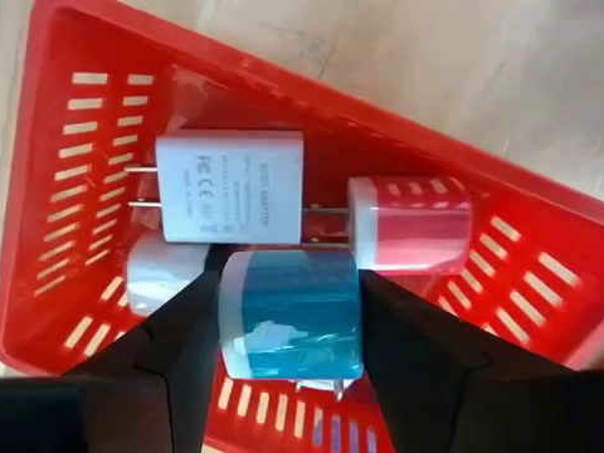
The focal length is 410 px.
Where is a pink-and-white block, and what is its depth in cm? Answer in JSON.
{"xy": [407, 223], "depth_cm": 12.2}
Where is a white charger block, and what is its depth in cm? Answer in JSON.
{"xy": [232, 186], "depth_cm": 13.4}
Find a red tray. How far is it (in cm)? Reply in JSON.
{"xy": [69, 271], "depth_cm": 14.8}
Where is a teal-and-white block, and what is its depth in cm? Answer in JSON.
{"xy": [290, 315], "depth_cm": 10.1}
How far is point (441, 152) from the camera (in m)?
0.095
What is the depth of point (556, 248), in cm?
11.4
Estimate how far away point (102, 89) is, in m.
0.119
